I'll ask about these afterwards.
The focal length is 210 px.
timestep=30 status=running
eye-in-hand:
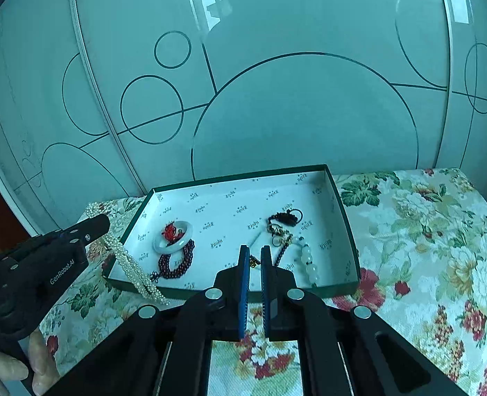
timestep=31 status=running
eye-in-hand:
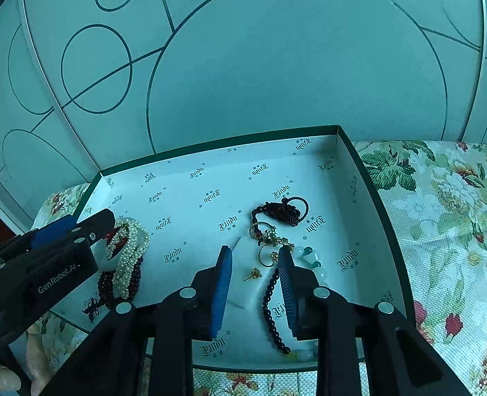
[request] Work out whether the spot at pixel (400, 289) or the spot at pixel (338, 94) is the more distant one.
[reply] The spot at pixel (338, 94).
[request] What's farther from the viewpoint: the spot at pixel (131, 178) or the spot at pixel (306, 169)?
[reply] The spot at pixel (131, 178).
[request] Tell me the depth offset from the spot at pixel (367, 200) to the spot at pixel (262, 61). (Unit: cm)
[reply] 6.1 cm.
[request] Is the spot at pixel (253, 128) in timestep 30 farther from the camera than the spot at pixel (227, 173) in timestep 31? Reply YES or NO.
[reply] YES.
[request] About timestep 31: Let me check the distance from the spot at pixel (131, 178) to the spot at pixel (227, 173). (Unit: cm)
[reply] 14.2 cm.
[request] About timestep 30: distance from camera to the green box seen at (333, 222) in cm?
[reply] 27.5 cm.
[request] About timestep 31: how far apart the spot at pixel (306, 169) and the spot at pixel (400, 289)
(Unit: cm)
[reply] 15.1 cm.
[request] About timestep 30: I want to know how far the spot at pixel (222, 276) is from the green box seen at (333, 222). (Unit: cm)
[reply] 22.4 cm.
